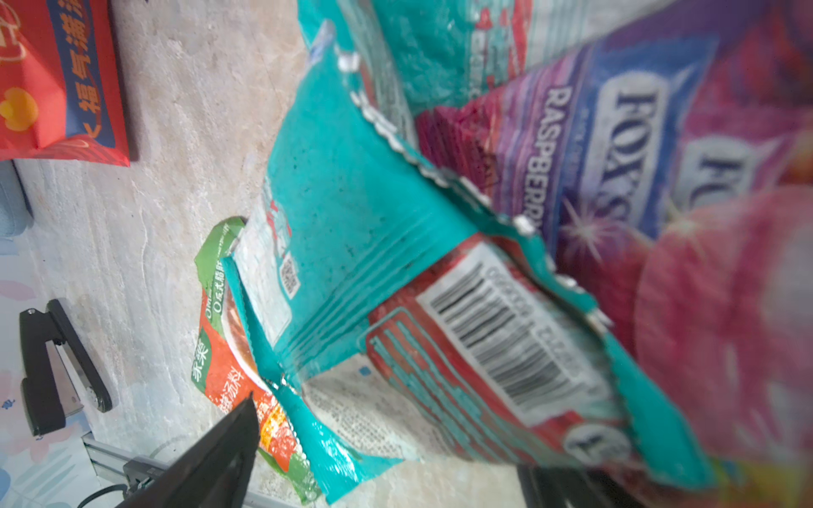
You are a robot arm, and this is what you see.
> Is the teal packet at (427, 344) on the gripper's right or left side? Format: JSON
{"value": "right"}
